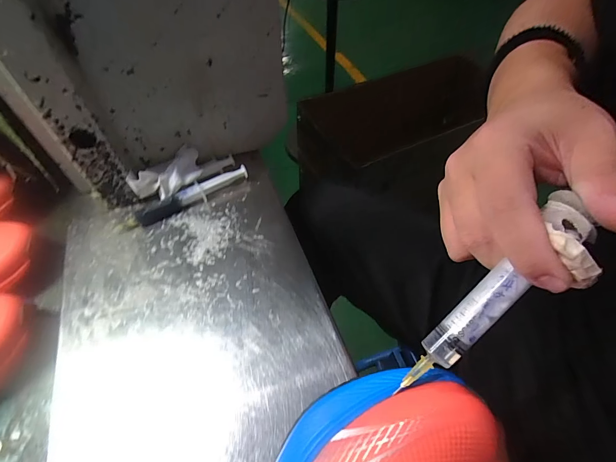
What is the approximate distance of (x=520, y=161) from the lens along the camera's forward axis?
149 mm

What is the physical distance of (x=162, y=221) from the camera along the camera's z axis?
0.374m

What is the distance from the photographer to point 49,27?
268 millimetres

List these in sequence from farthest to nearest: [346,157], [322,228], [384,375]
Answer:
[346,157] → [322,228] → [384,375]

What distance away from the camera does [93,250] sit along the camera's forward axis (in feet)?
1.160

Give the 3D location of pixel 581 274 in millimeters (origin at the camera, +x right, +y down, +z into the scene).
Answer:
(110, 17, 132)

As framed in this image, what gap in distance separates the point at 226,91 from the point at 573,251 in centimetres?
36.1

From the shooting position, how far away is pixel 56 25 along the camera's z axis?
0.271m

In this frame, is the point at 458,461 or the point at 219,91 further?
the point at 219,91

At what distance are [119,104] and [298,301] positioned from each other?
0.275 metres

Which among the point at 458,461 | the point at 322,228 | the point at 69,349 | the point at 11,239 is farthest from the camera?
the point at 322,228

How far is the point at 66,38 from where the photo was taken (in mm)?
281

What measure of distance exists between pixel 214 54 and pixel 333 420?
1.157ft

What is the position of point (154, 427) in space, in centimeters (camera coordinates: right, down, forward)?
(-12.0, 15.3, 25.7)

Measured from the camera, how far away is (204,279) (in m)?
0.329

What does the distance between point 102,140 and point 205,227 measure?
130 millimetres

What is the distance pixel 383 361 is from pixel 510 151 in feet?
2.931

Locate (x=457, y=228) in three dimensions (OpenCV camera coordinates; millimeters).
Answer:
(79, -1, 174)

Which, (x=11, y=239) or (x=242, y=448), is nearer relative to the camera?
(x=242, y=448)

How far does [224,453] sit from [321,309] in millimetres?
135

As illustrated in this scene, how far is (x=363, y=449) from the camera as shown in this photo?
0.148m

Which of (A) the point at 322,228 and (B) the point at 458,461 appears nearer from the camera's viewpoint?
(B) the point at 458,461

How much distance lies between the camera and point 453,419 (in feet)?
0.504
